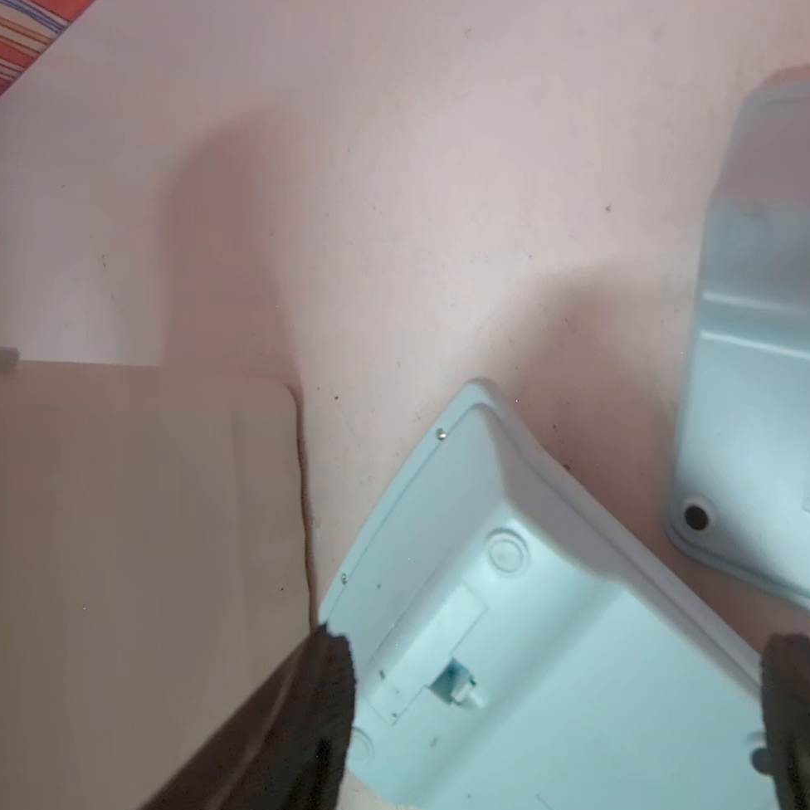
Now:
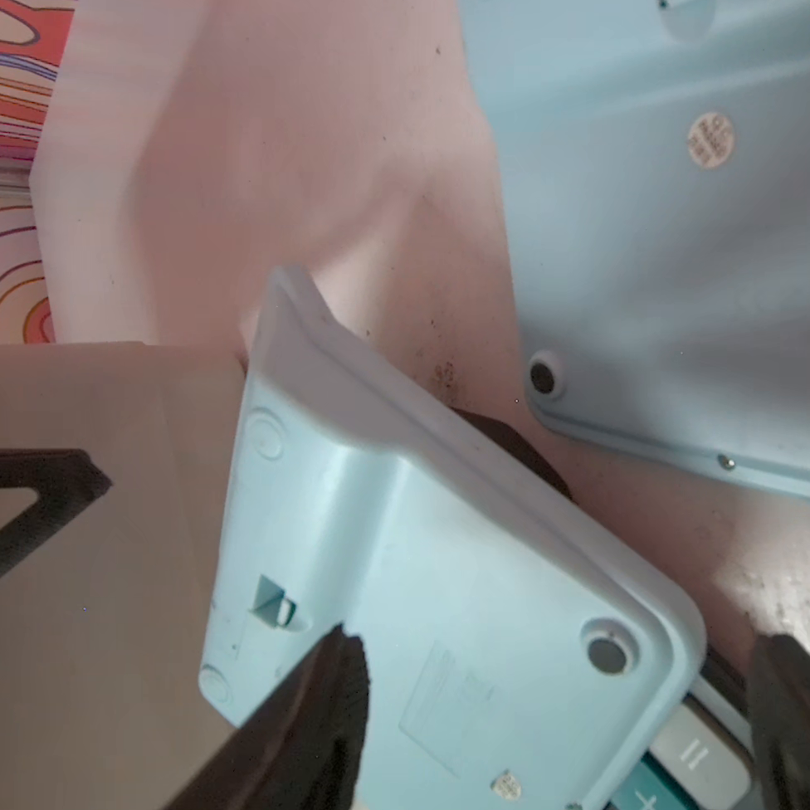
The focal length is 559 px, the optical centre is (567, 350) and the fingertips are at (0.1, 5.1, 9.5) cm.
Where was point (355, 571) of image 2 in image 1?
[543, 665]
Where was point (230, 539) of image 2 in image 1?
[427, 624]
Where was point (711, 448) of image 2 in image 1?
out of view
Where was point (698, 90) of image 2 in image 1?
out of view
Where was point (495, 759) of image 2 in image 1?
out of view
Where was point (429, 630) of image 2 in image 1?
[596, 722]
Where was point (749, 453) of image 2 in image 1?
out of view
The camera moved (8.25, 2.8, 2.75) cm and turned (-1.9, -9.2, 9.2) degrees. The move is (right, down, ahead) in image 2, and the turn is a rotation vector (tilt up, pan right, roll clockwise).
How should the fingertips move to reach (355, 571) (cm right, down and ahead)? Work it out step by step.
Match in image 1: (543, 665)
Lens distortion: small
Corrected for the turn = (543, 665) rotated by (1.9, 9.2, -9.2) degrees = (682, 638)
Parallax in x = 682 - 355 = 327 px
Pixels from centre = 682 - 567 = 115 px
Depth = (focal length × move right - pixels from centre × move ahead) / parallax = (559 × 8.25 - 115 × 2.75) / 327 = (4611.75 - 316.25) / 327 = 4295.5 / 327 = 13.1 cm
Right of the camera ≈ -5.0 cm
Down from the camera ≈ 4.8 cm
Offset = (right, down, depth) - fingertips = (-5.0, 4.8, 13.1) - (0.1, 5.1, 9.5) = (-5.1, -0.3, 3.6) cm
Would closing now pinch that exact spot? no
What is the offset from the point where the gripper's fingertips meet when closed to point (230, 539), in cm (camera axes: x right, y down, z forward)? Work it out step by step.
Match in image 1: (427, 624)
Lens distortion: small
Corrected for the turn = (427, 624) rotated by (1.9, 9.2, -9.2) degrees = (563, 607)
Parallax in x = 563 - 230 = 333 px
Pixels from centre = 563 - 567 = -4 px
Depth = (focal length × move right - pixels from centre × move ahead) / parallax = (559 × 8.25 - (-4) × 2.75) / 333 = (4611.75 - (-11)) / 333 = 4622.75 / 333 = 13.9 cm
Right of the camera ≈ -8.4 cm
Down from the camera ≈ 4.4 cm
Offset = (right, down, depth) - fingertips = (-8.4, 4.4, 13.9) - (0.1, 5.1, 9.5) = (-8.5, -0.7, 4.4) cm
Would closing now pinch that exact spot? no
